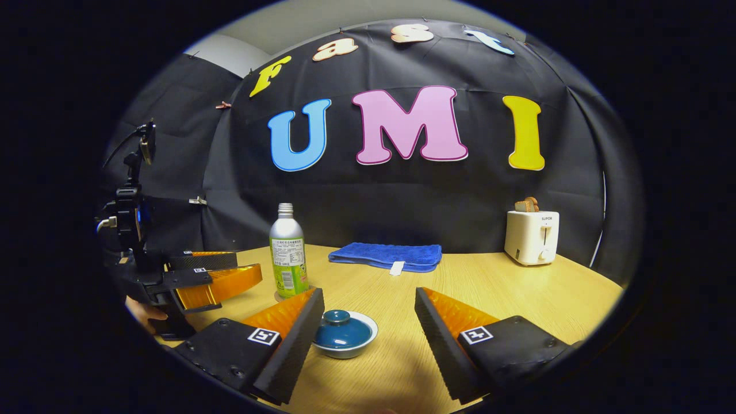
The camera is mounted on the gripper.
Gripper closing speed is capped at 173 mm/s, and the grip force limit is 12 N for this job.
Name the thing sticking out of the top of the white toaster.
a slice of bread
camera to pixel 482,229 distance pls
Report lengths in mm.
535
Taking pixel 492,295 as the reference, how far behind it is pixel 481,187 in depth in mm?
247
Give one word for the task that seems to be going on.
Grasping
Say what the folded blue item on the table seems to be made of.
It seems to be made of soft towel fabric.
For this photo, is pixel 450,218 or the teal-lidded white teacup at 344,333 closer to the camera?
teal-lidded white teacup at 344,333
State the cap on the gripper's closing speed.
173 mm/s
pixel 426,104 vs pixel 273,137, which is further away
pixel 273,137
